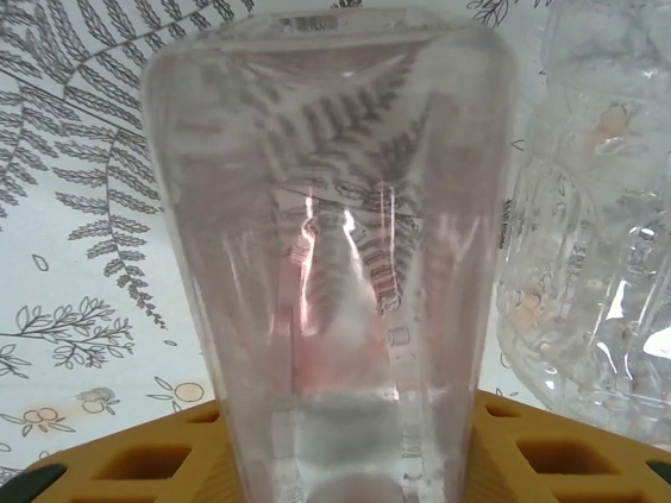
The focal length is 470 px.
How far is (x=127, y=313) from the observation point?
0.420ft

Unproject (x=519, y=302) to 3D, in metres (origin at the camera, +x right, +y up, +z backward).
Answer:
(0.059, -0.016, -0.150)

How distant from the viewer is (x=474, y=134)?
11.9 cm

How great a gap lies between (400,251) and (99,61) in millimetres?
82

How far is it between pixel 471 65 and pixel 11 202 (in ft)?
0.369

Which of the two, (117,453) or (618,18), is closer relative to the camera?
(117,453)

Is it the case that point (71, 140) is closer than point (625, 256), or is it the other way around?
point (71, 140)

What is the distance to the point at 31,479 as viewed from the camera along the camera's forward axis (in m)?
0.063

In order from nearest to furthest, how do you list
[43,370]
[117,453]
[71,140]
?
[117,453] → [71,140] → [43,370]

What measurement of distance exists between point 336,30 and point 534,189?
71 millimetres

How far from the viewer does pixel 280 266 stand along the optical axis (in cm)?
12.1

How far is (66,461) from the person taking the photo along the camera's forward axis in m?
0.067

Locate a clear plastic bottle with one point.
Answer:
[337,251]

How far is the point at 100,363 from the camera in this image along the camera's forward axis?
0.134m

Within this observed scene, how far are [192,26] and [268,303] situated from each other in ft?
0.227

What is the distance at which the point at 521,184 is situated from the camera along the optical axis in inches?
5.09

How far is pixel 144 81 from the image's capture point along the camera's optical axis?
0.101 metres

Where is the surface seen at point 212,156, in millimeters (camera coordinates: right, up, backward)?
(-29, 22, -109)
